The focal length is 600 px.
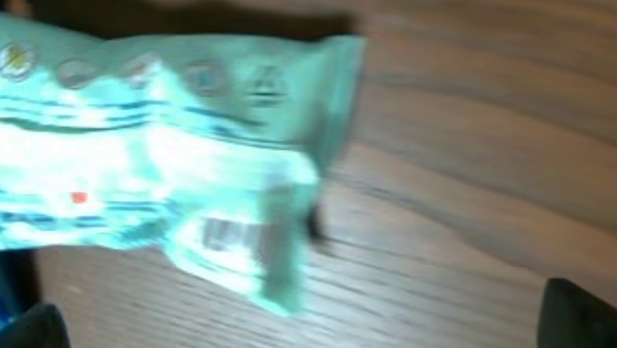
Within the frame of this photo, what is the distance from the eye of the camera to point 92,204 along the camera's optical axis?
0.553 feet

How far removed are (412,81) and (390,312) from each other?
0.077 m

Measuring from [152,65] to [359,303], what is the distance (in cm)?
10.3

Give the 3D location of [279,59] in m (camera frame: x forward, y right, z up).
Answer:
(0.165, -0.008, 0.032)

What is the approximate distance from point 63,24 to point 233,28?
0.059 metres

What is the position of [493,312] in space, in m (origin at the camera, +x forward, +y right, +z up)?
(0.192, 0.058, -0.043)

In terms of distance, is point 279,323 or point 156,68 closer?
point 156,68

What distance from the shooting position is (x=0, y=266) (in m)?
0.215

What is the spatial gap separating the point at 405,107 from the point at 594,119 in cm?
5.1

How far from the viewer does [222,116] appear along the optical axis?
0.156 meters

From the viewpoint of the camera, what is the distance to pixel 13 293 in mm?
222

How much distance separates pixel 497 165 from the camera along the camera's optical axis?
175 millimetres

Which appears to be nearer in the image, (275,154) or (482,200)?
(275,154)

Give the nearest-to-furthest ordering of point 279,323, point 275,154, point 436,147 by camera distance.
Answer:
point 275,154, point 436,147, point 279,323

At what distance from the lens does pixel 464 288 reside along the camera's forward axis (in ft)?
0.628

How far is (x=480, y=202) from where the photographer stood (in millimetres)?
181

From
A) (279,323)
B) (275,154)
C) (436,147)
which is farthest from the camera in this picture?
(279,323)

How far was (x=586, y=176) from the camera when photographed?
0.171 m

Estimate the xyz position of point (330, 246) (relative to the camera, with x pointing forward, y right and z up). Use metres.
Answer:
(0.197, 0.007, -0.023)

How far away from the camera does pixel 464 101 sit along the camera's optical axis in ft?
0.560

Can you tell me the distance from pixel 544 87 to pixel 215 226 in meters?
0.098

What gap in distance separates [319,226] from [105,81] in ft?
0.265

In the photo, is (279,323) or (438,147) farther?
(279,323)
